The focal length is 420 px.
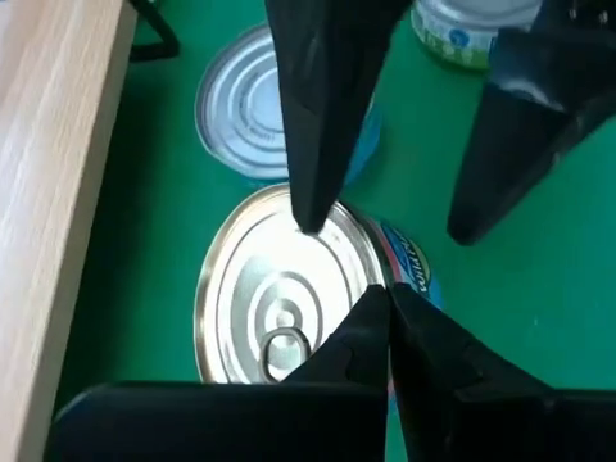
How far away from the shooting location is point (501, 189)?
13.2cm

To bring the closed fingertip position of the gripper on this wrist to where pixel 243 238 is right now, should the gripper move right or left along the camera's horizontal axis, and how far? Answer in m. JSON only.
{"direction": "left", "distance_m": 0.039}

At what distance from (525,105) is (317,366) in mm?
111

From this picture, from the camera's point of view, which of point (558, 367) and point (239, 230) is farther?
point (558, 367)

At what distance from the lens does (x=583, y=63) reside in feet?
0.38

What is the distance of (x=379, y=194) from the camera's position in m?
0.20

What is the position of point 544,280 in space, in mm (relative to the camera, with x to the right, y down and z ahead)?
(102, 21, 170)

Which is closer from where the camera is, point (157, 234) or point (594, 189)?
point (594, 189)

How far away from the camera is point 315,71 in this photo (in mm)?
88

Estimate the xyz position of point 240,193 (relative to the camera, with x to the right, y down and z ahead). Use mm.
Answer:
(-34, -20, 220)

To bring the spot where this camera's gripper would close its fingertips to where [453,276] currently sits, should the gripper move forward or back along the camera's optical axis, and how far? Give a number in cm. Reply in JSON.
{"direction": "forward", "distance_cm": 7.2}

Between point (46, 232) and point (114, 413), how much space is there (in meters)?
0.18

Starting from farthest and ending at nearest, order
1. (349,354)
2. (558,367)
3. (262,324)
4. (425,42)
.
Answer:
(425,42) > (558,367) > (262,324) > (349,354)

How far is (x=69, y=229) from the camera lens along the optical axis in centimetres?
18.6

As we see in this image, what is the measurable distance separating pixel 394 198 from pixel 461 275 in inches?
1.88

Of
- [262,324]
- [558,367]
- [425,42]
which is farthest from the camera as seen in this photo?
[425,42]

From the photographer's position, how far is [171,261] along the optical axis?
0.22m

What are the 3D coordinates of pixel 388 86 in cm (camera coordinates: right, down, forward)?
(4.3, -7.6, 21.7)

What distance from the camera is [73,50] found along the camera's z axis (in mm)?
215

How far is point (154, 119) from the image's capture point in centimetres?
24.8

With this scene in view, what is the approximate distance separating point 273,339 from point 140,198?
145 mm

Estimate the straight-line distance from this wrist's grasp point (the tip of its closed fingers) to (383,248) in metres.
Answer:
0.02

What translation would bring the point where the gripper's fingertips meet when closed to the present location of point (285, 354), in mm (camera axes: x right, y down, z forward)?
(-26, 17, 15)

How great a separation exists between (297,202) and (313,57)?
0.121 feet

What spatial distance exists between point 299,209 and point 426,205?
0.333 feet

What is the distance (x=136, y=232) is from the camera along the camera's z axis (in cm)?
22.8
